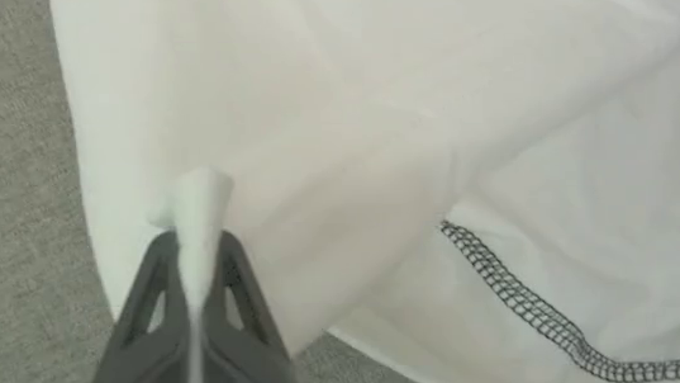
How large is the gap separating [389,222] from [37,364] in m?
0.104

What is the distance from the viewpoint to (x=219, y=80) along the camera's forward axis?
0.470ft

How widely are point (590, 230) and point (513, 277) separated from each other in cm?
3.0

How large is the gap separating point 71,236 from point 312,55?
8.6 centimetres

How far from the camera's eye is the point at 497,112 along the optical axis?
6.42 inches

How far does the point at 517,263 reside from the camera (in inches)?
7.40

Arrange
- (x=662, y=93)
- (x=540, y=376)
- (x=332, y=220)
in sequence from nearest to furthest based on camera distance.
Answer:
(x=332, y=220), (x=540, y=376), (x=662, y=93)

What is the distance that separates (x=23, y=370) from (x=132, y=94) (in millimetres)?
87

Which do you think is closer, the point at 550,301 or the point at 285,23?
the point at 285,23

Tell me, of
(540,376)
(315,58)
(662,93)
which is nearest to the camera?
(315,58)

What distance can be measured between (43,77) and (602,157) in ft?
0.568

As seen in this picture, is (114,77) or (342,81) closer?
(114,77)

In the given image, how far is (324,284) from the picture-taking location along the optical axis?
0.131 m

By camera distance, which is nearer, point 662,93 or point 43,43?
point 43,43

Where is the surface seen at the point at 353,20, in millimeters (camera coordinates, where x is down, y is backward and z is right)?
(-44, -165, 3)

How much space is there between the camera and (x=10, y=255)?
16.7 cm

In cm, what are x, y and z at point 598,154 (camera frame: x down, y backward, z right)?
(-1.2, -20.4, 7.5)

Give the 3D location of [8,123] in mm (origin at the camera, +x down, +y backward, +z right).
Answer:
(-20, -176, -101)

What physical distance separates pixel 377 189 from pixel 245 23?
2.09 inches

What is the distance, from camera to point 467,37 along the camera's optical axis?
17.4 cm

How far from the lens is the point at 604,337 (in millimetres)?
193

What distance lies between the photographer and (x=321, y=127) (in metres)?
0.147

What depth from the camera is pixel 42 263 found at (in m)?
0.169
